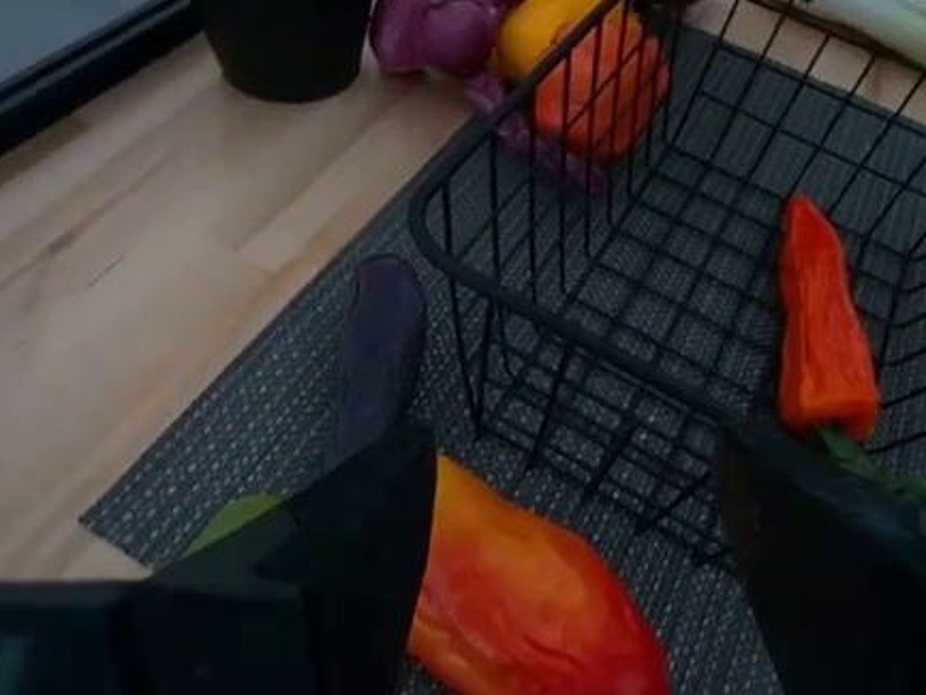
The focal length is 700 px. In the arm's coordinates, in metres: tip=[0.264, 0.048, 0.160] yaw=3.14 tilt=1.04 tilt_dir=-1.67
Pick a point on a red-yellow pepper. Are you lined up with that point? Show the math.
Red-yellow pepper: at (826, 351)
Spot straight below the gripper: (490, 651)
Offset right in the image ≈ 0.145 m
Offset up in the image ≈ 0.129 m
Image right, in the arm's axes = (cos(yaw), sin(yaw)) = (cos(3.14), sin(3.14)) = (-1.000, 0.002)
Image up, in the arm's axes = (-sin(yaw), cos(yaw)) = (-0.002, -1.000)
Move = offset right × image right + offset up × image up = 0.145 × (-1.000, 0.002) + 0.129 × (-0.002, -1.000) = (-0.145, -0.129) m
Goal = tip + move = (0.264, 0.048) + (-0.145, -0.129) = (0.119, -0.081) m
Distance to move = √((-0.145)² + (-0.129)²) = 0.194 m
Lined up (within 0.02 m)? 0.194 ≥ 0.02, so no
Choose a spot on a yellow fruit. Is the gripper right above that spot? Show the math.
Yellow fruit: at (550, 11)
Spot straight below the gripper: (490, 651)
Offset right in the image ≈ 0.021 m
Offset up in the image ≈ 0.327 m
Image right, in the arm's axes = (cos(yaw), sin(yaw)) = (cos(3.14), sin(3.14)) = (-1.000, 0.002)
Image up, in the arm's axes = (-sin(yaw), cos(yaw)) = (-0.002, -1.000)
Move = offset right × image right + offset up × image up = 0.021 × (-1.000, 0.002) + 0.327 × (-0.002, -1.000) = (-0.022, -0.327) m
Goal = tip + move = (0.264, 0.048) + (-0.022, -0.327) = (0.242, -0.279) m
Distance to move = √((-0.022)² + (-0.327)²) = 0.328 m
Lined up (within 0.02 m)? 0.328 ≥ 0.02, so no
